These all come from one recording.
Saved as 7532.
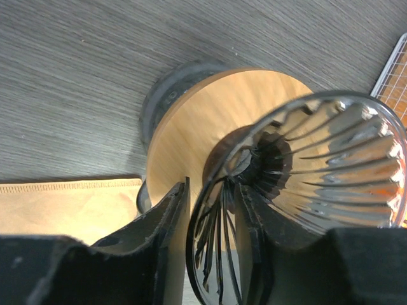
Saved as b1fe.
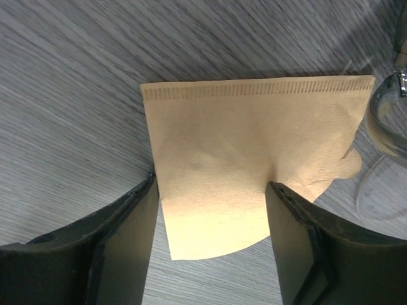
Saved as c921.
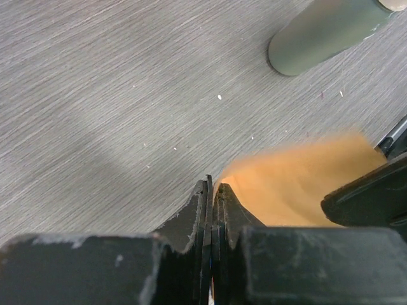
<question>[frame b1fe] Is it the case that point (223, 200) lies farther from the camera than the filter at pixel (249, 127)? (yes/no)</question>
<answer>yes</answer>
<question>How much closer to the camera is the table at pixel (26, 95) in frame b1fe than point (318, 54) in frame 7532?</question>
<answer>15.8 cm</answer>
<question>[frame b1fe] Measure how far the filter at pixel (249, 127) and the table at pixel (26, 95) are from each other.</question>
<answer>~9.8 cm</answer>
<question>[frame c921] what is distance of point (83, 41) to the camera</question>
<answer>~28.1 cm</answer>
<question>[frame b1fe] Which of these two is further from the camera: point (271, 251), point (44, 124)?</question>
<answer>point (271, 251)</answer>
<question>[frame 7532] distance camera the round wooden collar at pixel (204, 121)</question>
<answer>~14.4 cm</answer>
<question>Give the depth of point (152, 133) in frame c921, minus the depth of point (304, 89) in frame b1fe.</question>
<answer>16.6 cm</answer>
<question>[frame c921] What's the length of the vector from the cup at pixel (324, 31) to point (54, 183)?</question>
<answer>~29.8 cm</answer>
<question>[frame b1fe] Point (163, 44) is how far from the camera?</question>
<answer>~11.3 cm</answer>
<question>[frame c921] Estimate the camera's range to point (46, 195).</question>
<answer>~26.2 cm</answer>
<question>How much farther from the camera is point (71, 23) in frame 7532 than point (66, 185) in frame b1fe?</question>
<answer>5.5 cm</answer>
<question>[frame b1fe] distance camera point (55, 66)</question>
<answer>~11.2 cm</answer>
